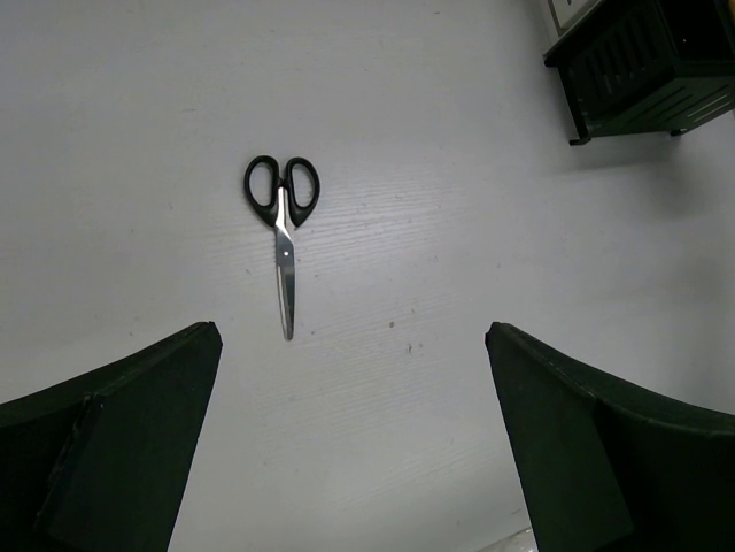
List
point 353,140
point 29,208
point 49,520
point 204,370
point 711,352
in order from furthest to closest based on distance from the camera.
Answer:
point 711,352 → point 353,140 → point 29,208 → point 204,370 → point 49,520

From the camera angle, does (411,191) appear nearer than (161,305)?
No

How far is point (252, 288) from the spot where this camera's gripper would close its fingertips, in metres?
0.236

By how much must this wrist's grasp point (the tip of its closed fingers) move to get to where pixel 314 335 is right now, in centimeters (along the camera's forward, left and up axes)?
(22.6, 4.1, -2.8)

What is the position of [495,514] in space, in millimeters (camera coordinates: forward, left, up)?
(395, -111, -205)

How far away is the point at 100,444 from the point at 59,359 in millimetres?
287

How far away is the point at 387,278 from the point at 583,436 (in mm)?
323

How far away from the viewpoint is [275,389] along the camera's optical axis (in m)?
0.358

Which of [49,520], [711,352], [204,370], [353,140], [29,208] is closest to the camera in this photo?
[49,520]

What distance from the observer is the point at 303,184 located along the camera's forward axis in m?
0.397

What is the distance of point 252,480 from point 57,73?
1.157 ft

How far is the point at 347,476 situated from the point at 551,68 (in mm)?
493

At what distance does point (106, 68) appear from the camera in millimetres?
364

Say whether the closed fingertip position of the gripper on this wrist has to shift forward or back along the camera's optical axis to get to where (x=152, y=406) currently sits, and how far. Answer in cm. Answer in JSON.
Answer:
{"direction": "back", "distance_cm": 4.5}

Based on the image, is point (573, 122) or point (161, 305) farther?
point (573, 122)

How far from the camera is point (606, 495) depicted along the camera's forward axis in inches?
3.05

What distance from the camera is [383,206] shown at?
1.372 feet

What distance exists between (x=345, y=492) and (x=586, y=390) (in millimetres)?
316

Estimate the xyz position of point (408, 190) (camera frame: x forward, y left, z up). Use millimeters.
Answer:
(429, -36, 88)

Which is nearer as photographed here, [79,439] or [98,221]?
[79,439]

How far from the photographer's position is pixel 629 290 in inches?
19.40

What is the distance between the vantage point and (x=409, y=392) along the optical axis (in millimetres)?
391

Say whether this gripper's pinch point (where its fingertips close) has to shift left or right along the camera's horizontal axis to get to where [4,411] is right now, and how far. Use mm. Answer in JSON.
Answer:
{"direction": "left", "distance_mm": 59}

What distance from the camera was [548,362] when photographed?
104mm

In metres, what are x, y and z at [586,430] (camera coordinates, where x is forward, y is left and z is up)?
(0.085, -0.041, -0.028)

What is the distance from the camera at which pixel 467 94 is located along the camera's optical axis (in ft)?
1.556

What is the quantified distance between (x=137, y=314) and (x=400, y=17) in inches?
15.24
